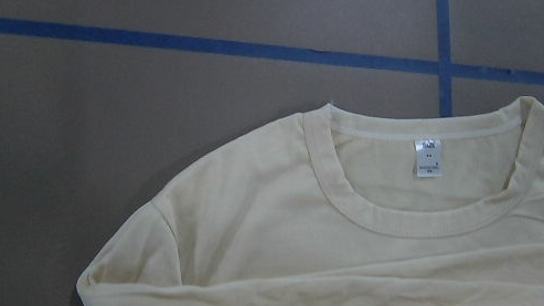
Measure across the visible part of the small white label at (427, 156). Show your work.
Real size ≈ 2.6 cm
Endpoints: (427, 139), (429, 176)
Size in the image = √((429 - 427)² + (176 - 139)²) = 37 px
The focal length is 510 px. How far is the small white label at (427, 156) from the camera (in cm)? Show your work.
Depth = focal length × real size / size in the image = 510 × 2.6 / 37 = 35.8 cm
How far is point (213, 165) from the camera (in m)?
0.333
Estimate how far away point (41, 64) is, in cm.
32.8
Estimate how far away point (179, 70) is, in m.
0.343
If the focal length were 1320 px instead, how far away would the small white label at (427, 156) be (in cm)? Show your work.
Depth = focal length × real size / size in the image = 1320 × 2.6 / 37 = 92.8 cm
